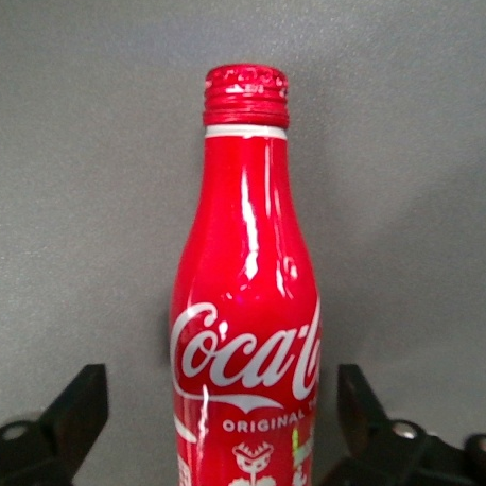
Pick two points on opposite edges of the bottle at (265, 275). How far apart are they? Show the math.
Actual span ≈ 4.4 cm
Endpoints: (177, 275), (314, 275)
Span in pixels = 314 - 177 = 137 px
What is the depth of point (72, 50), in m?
0.16
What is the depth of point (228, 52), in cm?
15.9
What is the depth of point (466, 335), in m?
0.17
